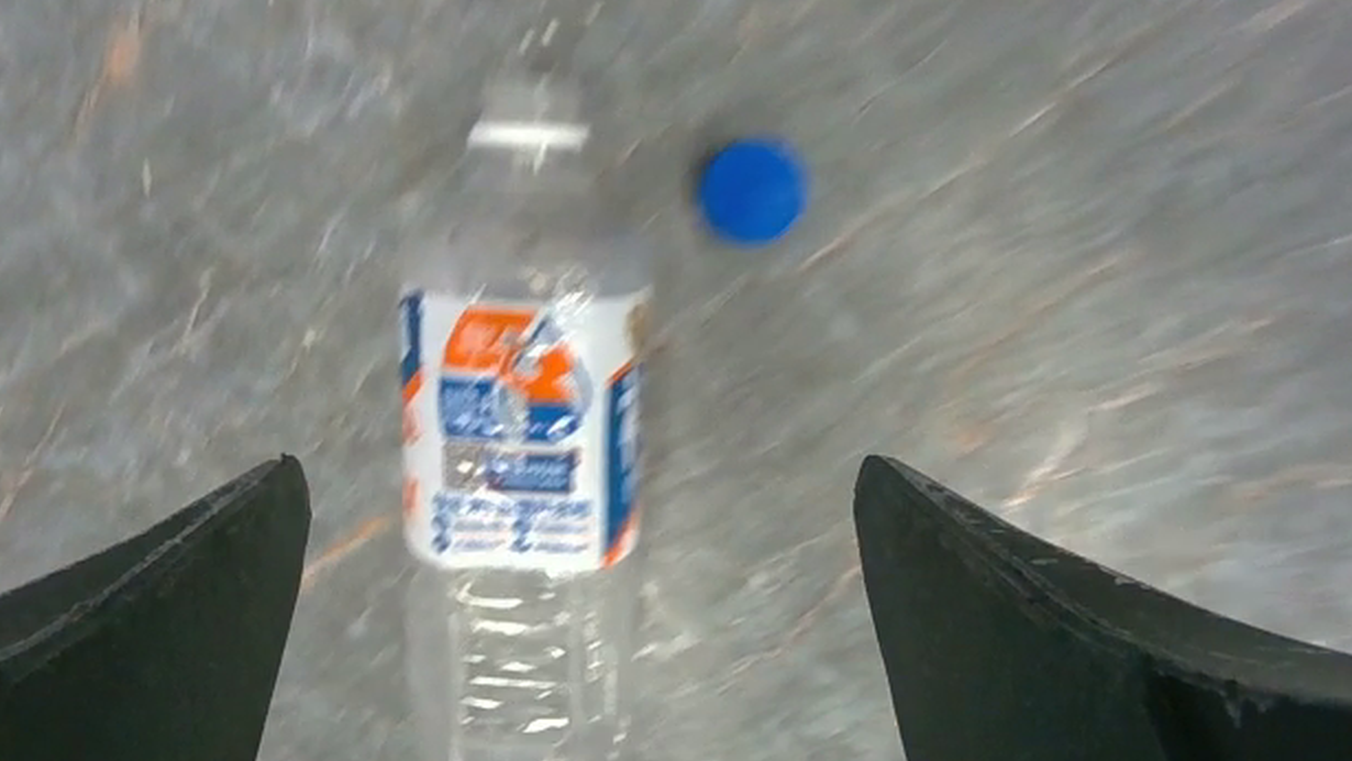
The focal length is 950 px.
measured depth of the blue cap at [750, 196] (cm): 27
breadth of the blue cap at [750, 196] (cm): 3
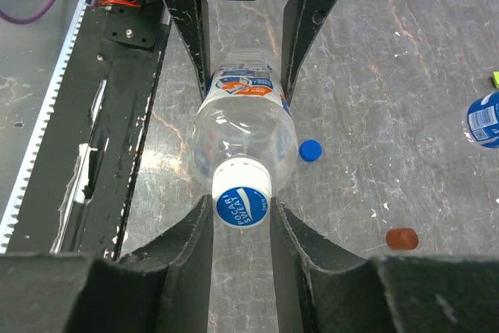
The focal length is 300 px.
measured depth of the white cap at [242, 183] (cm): 14
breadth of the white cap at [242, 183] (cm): 3
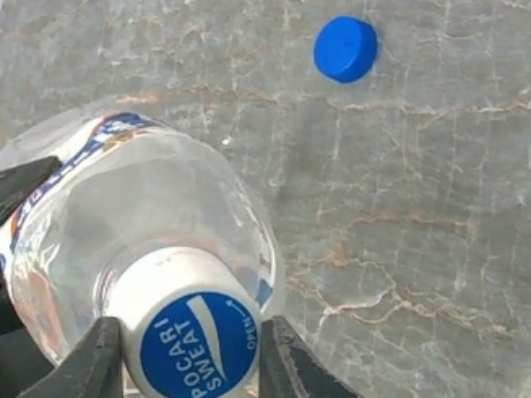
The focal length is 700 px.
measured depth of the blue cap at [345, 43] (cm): 33
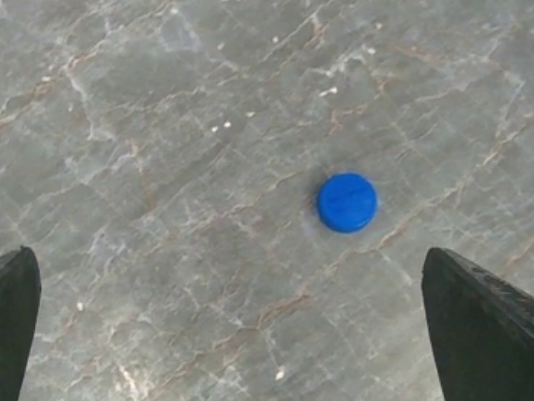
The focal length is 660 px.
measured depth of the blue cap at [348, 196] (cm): 33
